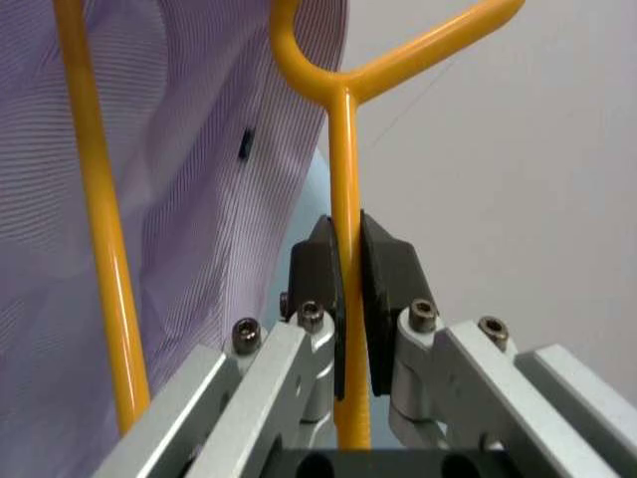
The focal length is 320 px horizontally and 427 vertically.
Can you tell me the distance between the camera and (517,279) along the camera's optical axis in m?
0.560

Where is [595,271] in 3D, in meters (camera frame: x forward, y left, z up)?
(0.531, -0.464, -0.037)

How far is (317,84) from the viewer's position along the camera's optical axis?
5.26 inches

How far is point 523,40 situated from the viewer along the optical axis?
0.563 meters

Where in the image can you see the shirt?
[190,200]

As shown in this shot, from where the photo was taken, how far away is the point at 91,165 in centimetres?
13.1

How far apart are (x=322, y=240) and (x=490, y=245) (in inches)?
21.79

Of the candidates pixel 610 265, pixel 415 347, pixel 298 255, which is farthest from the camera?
pixel 610 265

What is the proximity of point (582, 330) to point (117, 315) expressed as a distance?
66.9cm

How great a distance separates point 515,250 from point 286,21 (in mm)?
560

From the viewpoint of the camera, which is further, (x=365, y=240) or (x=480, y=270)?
(x=480, y=270)

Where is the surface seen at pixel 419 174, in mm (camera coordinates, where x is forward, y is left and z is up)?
(604, -194, 94)

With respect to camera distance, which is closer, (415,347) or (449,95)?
(415,347)

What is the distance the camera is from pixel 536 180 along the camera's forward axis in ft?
1.819

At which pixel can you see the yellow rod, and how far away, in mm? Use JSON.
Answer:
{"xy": [343, 160], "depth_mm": 126}

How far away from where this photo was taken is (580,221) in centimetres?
53.7

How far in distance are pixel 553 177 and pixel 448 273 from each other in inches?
8.32

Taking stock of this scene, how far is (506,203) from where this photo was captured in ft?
1.858

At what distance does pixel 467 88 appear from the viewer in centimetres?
58.5
